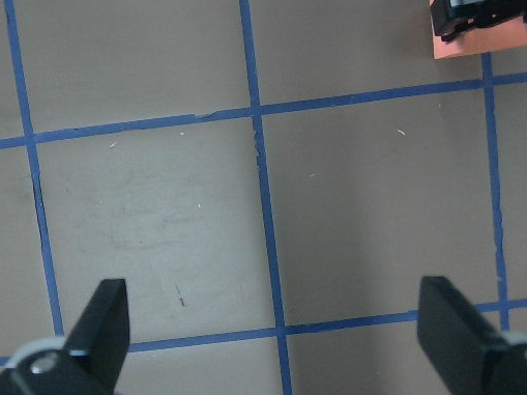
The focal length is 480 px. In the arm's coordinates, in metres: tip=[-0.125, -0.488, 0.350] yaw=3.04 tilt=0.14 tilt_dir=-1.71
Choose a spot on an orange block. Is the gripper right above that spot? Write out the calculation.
Orange block: pixel (506, 35)
Going straight down, the gripper lands at: (255, 184)
Error right in the picture ≈ 0.226 m
Error up in the picture ≈ 0.138 m
Picture right, in the arm's axes = (cos(yaw), sin(yaw)) = (cos(3.04), sin(3.04)) = (-0.995, 0.101)
Picture up, in the arm's axes = (-sin(yaw), cos(yaw)) = (-0.101, -0.995)
Move = error right * picture right + error up * picture up = 0.226 * (-0.995, 0.101) + 0.138 * (-0.101, -0.995) = (-0.239, -0.114) m
New position = tip + move = (-0.125, -0.488) + (-0.239, -0.114) = (-0.364, -0.602) m
Distance to move = sqrt((-0.239)^2 + (-0.114)^2) = 0.265 m
Lined up (within 0.02 m)? 0.265 >= 0.02, so no
